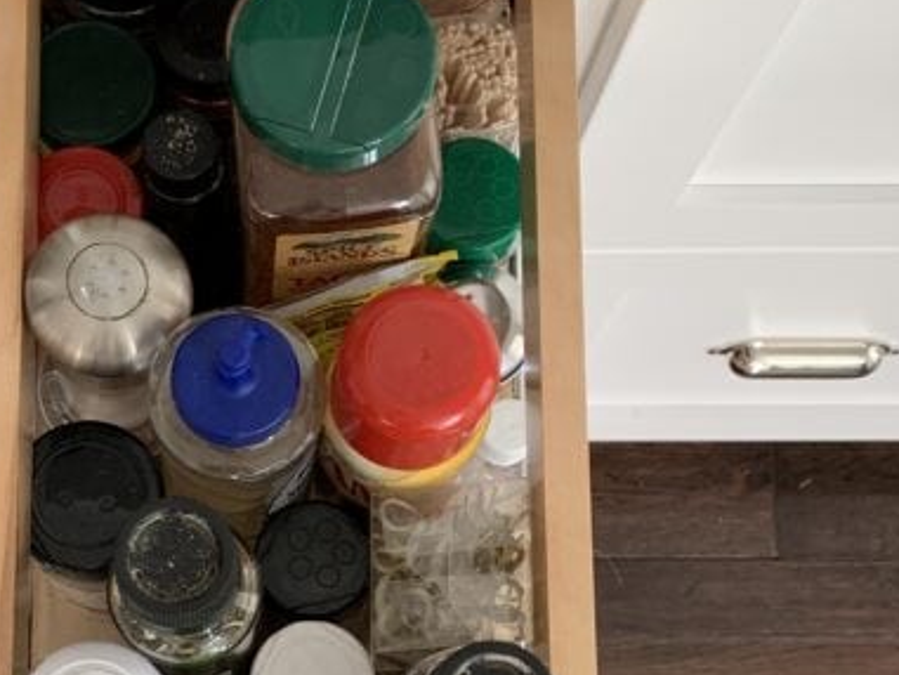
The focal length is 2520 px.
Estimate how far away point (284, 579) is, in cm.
86.3
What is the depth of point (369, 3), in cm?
84.1
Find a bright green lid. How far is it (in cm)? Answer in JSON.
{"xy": [331, 62], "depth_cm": 83.8}
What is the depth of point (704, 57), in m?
0.928
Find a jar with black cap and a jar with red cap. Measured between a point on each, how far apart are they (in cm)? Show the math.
Jar with black cap: at (187, 595), depth ≈ 81.2 cm
Jar with red cap: at (409, 392), depth ≈ 81.5 cm
Offset across the image ≈ 9.7 cm
Depth offset = 81.5 - 81.2 = 0.3 cm
Total distance = √(offset across the image² + depth offset²) = √(9.7² + 0.3²) = 9.7 cm
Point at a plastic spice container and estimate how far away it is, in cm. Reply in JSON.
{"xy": [331, 123], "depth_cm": 83.4}
